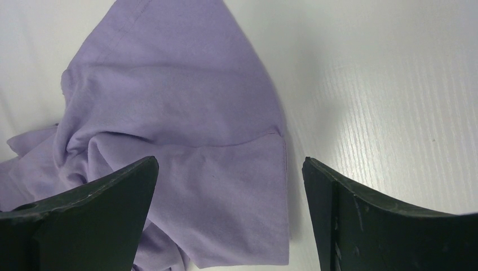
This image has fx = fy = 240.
Input: How far apart sideways are the gripper tips and the shirt at (169, 101), and in what direction? (Unit: mm)
Output: Left by 56 millimeters.
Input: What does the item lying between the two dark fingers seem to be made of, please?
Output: It seems to be made of soft fabric.
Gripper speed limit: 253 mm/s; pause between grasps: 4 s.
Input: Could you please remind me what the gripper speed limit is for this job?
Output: The gripper speed limit is 253 mm/s.
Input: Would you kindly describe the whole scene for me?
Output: A piece of purple cloth lies partly folded and rumpled on a pale, smooth surface. Two dark gripper fingers reach in from the lower left and lower right, with part of the cloth between them. The right side of the surface is mostly bare.
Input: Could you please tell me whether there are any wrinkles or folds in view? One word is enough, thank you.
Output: Yes
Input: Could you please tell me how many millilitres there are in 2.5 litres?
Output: There are 2,500 millilitres in 2.5 litres.
